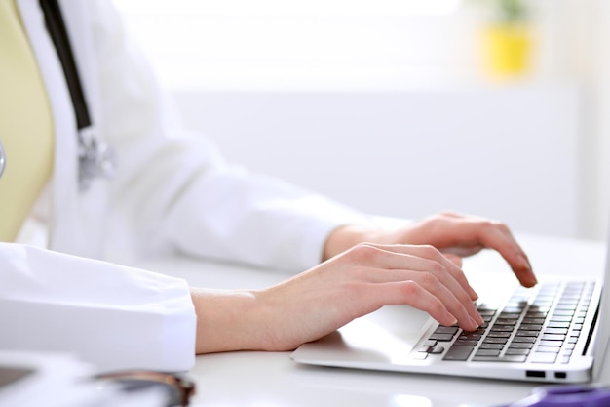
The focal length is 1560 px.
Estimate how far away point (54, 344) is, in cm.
110.1
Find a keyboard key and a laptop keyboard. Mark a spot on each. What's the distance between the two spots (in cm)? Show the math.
Keyboard key: at (501, 358), depth: about 108.0 cm
Laptop keyboard: at (519, 328), depth: about 115.7 cm
Difference across the image: about 2.8 cm
Depth difference = 115.7 - 108.0 = 7.7 cm
Distance = sqrt(difference across the image^2 + depth difference^2) = sqrt(2.8^2 + 7.7^2) = 8.2 cm
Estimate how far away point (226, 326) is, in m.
1.153
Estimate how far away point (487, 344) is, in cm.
111.6
